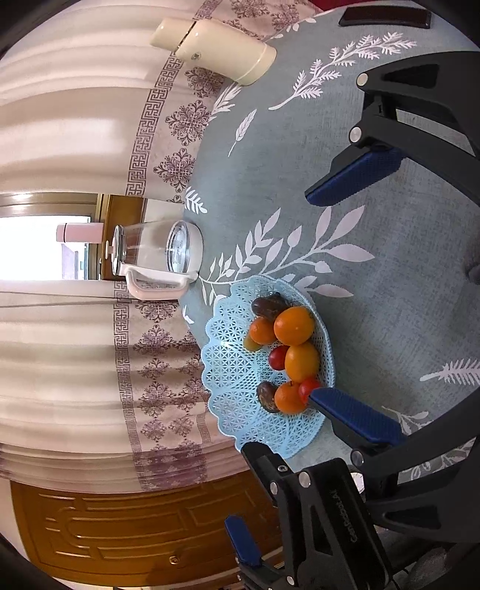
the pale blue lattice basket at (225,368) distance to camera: 0.333 metres
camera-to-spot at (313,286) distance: 0.245 metres
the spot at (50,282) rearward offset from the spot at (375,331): 0.332 metres
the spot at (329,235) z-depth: 0.226 metres
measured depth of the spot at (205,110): 0.479 metres
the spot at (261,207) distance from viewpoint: 0.318 metres
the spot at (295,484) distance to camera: 0.072 metres
